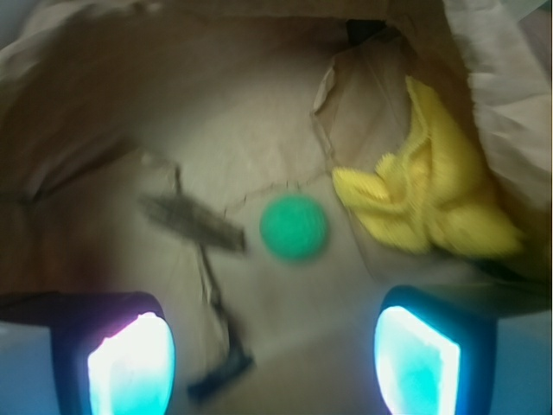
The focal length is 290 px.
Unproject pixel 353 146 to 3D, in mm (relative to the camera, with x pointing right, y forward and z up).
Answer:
(58, 180, 41)

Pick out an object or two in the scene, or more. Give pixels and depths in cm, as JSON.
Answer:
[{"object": "yellow cloth", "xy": [432, 194], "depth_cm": 13.9}, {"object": "green ball", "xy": [294, 226], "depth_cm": 18.0}, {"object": "brown paper bag", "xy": [217, 52], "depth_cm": 16.6}]

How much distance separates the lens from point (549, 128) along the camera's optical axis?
8.2 centimetres

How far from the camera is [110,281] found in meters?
0.187

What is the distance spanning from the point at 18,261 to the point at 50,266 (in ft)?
0.064

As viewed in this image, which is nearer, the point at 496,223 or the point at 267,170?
the point at 496,223

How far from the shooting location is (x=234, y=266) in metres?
0.187

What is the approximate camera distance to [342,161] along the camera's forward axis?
0.592 ft

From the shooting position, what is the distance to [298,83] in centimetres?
17.9

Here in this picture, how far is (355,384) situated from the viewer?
0.591 ft

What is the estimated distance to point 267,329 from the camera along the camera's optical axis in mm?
186

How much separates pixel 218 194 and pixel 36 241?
124 mm

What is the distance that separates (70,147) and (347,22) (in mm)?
186

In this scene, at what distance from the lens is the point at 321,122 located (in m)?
0.177

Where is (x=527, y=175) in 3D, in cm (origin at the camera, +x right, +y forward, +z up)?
(9.0, 8.8, 1.2)

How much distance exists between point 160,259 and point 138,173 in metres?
0.058

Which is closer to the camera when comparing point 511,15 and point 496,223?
point 511,15

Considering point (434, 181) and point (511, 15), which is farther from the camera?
point (434, 181)
